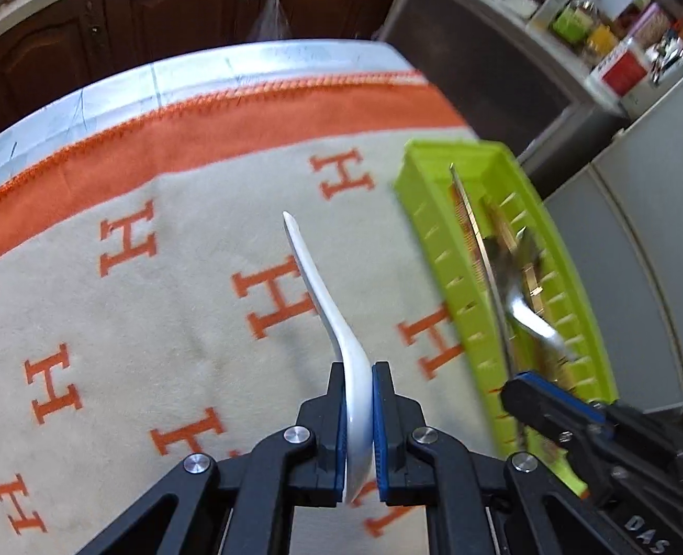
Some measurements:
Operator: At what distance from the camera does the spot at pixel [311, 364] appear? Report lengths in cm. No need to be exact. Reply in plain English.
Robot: It's about 20 cm away.
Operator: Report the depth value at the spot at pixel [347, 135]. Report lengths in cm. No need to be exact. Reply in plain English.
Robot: About 28 cm from the camera.
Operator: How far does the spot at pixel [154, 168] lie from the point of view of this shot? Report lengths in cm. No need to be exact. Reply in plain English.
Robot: 22 cm, roughly.
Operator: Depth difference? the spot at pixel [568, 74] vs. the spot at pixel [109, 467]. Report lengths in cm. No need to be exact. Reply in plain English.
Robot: The spot at pixel [568, 74] is farther by 26 cm.
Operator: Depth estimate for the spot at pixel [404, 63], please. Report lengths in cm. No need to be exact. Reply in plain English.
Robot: Approximately 38 cm.
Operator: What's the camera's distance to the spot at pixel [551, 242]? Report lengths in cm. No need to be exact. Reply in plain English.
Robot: Somewhere near 25 cm.
